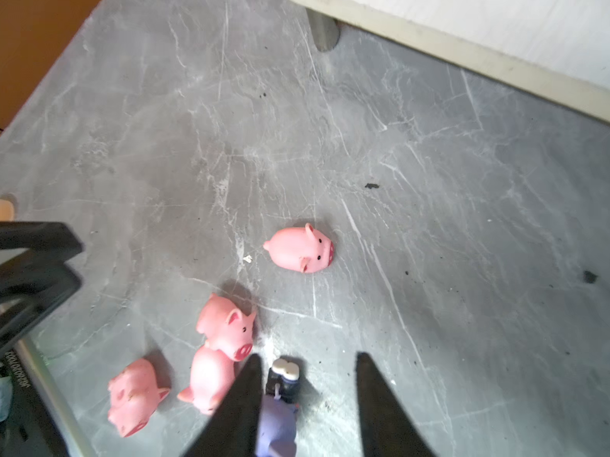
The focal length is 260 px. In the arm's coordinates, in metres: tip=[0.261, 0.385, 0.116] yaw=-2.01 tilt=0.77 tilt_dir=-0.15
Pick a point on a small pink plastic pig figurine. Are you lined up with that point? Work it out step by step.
Small pink plastic pig figurine: at (138, 395)
Going straight down, the gripper lands at: (343, 328)
Gap right in the picture ≈ -0.149 m
Gap up in the picture ≈ -0.043 m
Picture right, in the arm's axes = (cos(yaw), sin(yaw)) = (cos(-2.01), sin(-2.01)) = (-0.425, -0.905)
Picture up, in the arm's axes = (-sin(yaw), cos(yaw)) = (0.905, -0.425)
Move = gap right × picture right + gap up × picture up = -0.149 × (-0.425, -0.905) + (-0.043) × (0.905, -0.425) = (0.024, 0.153) m
Target = tip + move = (0.261, 0.385) + (0.024, 0.153) = (0.285, 0.538) m
Length of the move = √(0.024² + 0.153²) = 0.155 m
Lined up (within 0.02 m)? 0.155 ≥ 0.02, so no
